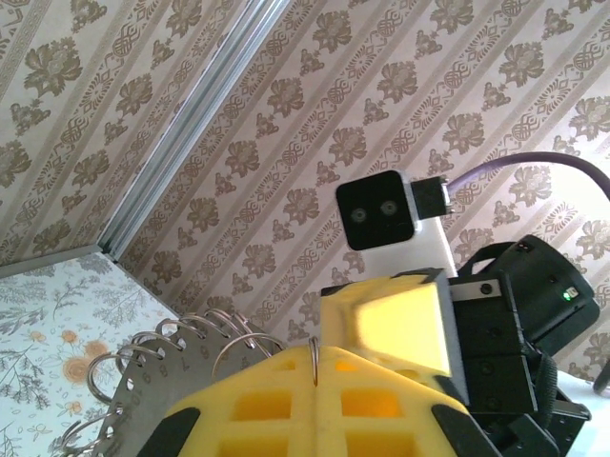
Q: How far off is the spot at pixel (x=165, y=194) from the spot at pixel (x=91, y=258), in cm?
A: 17.5 centimetres
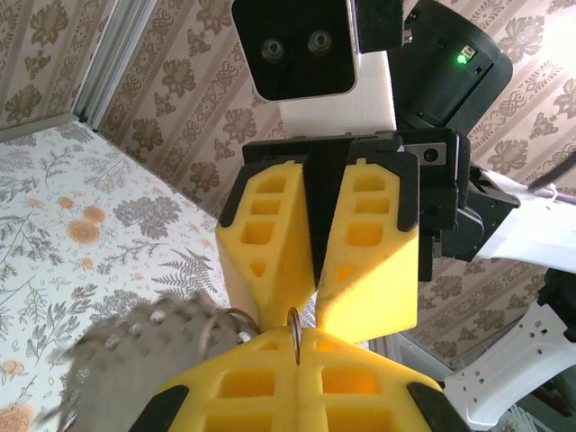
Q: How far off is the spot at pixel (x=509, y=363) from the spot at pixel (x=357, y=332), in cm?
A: 44.4 centimetres
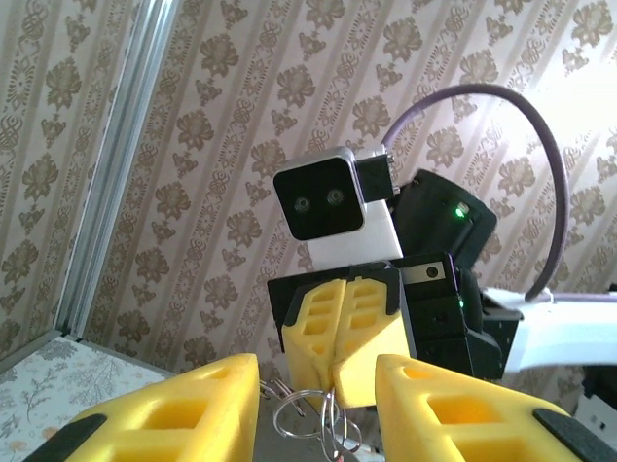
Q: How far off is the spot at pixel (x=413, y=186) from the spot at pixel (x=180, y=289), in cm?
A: 58.2 centimetres
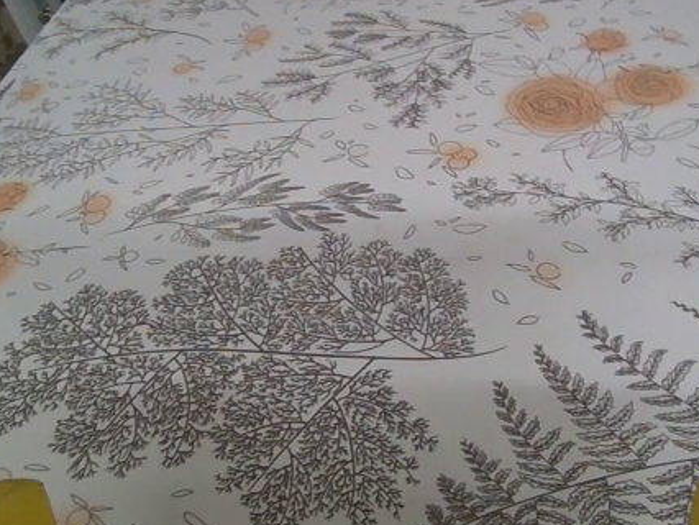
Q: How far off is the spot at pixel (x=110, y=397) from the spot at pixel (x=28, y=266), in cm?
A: 7.5 centimetres
